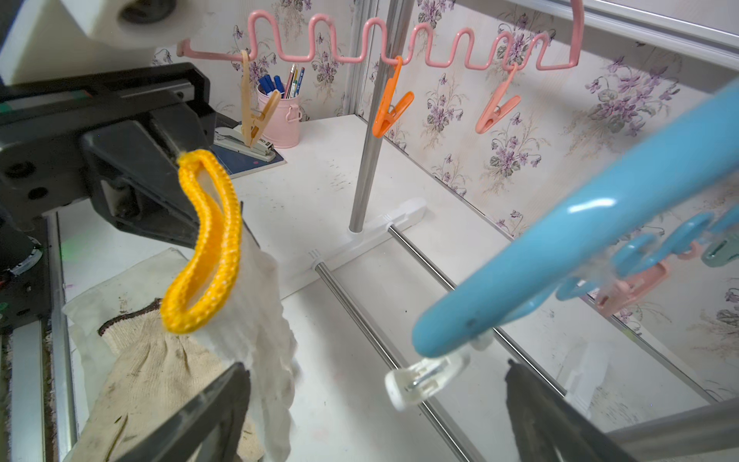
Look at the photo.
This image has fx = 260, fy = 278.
Input: If the hand keeps moving straight where it points, how far until the fingertips are level with the beige glove? Roughly is fine.
Output: 12 cm
Input: Forward gap along the gripper's pointing direction between gripper tips and the clip located at (386, 118)? Roughly is fine.
Output: 26 cm
Input: What planar move lines the claw up with the clip located at (386, 118), no forward motion? Roughly is fine.
Output: Right by 1 cm; up by 6 cm
Input: The beige glove, relative to the gripper: left side or right side?
Output: Left
